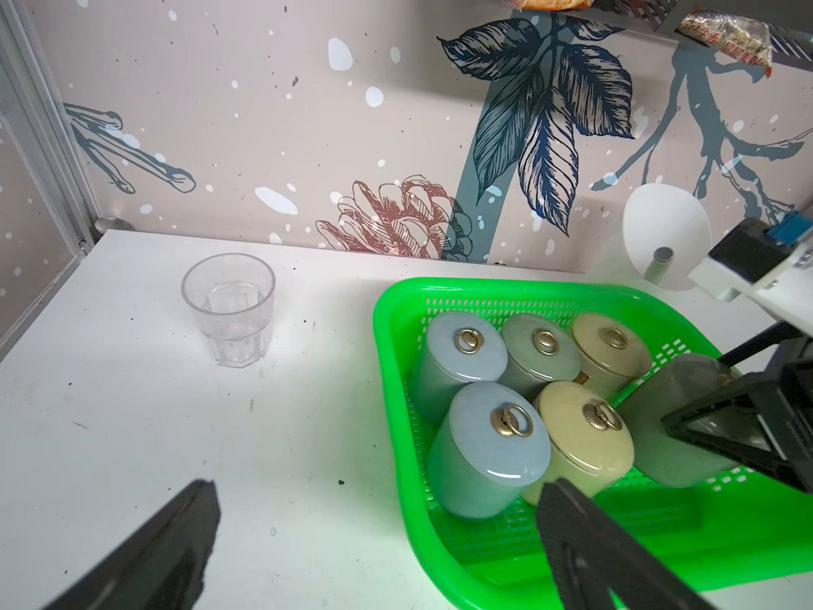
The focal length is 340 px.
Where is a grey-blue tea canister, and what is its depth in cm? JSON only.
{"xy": [489, 454], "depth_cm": 23.3}
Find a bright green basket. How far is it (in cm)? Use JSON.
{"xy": [733, 530], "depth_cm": 30.9}
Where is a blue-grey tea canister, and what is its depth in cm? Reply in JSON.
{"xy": [543, 352], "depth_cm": 32.1}
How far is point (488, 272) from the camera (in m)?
0.549
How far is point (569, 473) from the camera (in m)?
0.249
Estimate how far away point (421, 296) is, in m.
0.358
